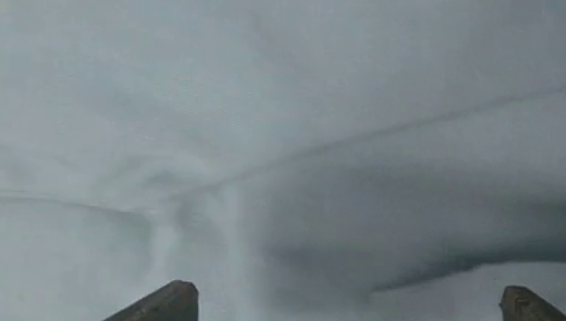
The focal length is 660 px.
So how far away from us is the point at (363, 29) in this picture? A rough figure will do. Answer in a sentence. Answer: The camera is 180mm from the point at (363, 29).
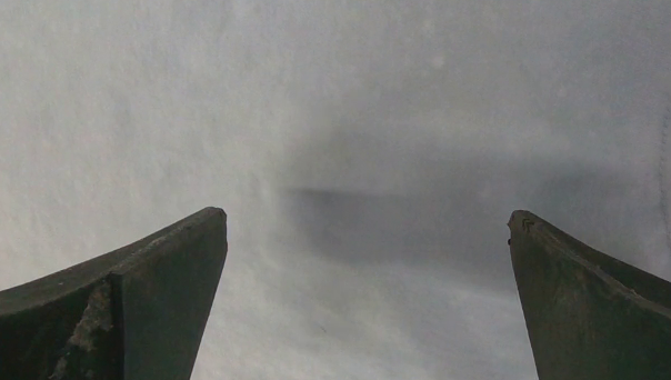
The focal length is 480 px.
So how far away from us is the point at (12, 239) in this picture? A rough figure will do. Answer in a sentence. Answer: The camera is 215mm from the point at (12, 239).
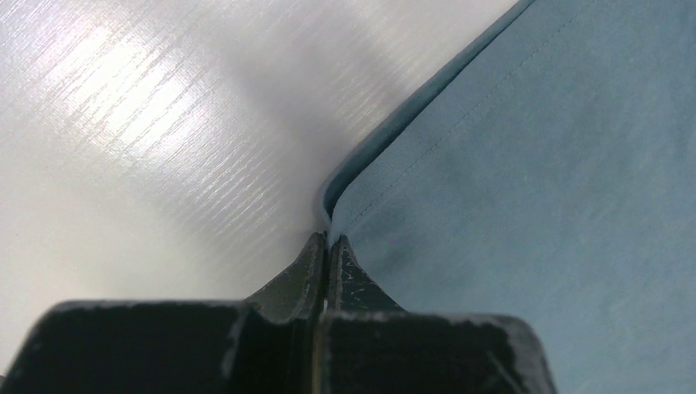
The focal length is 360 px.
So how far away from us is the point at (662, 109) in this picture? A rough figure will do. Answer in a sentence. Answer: The camera is 162mm from the point at (662, 109).
